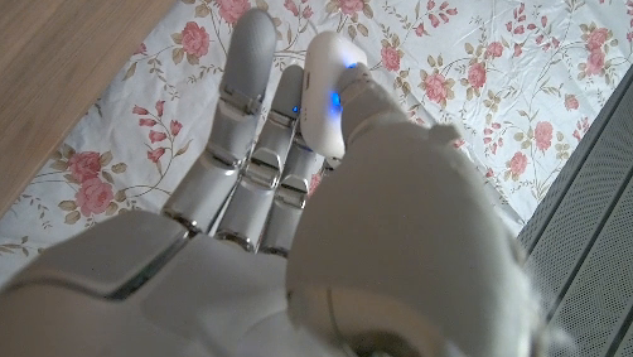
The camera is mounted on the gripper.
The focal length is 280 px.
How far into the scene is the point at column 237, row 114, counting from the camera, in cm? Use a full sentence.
The photo places the point at column 237, row 114 at a depth of 10.2 cm.
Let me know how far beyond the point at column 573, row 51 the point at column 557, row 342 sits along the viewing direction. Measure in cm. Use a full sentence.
With the point at column 573, row 51 set to zero depth, the point at column 557, row 342 sits at 43.9 cm.
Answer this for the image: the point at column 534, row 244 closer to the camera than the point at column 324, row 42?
No
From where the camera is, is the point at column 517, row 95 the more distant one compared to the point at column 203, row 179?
Yes
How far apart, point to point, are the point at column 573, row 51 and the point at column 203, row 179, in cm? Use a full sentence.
The 3D distance between the point at column 573, row 51 and the point at column 203, row 179 comes to 90.2 cm.
